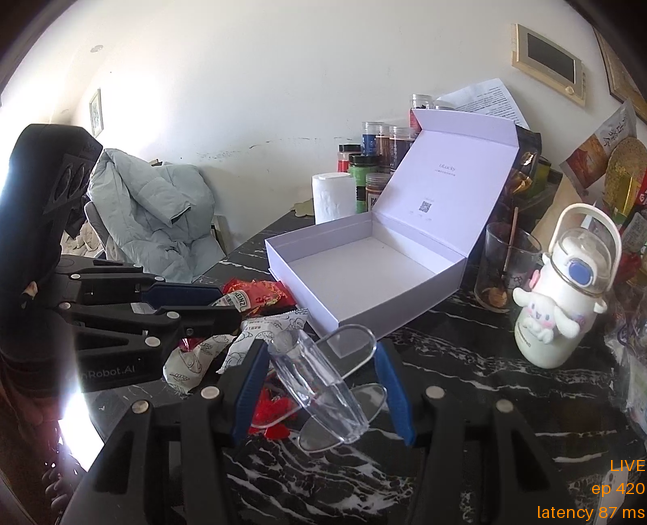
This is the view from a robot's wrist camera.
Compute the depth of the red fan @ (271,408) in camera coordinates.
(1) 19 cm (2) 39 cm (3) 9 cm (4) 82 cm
(1) 19 cm
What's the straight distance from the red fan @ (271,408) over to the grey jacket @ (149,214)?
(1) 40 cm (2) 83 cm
(2) 83 cm
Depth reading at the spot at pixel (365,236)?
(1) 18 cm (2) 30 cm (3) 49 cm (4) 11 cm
(3) 49 cm
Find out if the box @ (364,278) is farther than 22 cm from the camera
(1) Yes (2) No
(1) Yes
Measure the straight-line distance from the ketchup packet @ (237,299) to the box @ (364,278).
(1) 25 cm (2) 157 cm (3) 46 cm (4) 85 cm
(1) 25 cm
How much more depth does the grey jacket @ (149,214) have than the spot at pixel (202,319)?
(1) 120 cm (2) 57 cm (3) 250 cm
(2) 57 cm
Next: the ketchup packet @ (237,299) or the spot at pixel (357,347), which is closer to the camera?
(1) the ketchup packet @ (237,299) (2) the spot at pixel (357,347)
(2) the spot at pixel (357,347)
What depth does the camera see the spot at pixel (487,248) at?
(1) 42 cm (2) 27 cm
(2) 27 cm
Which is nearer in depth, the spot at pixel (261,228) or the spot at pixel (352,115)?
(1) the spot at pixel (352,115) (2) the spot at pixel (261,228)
(1) the spot at pixel (352,115)
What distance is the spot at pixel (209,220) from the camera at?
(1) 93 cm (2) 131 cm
(1) 93 cm
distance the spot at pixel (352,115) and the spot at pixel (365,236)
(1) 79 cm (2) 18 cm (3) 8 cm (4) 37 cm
(4) 37 cm
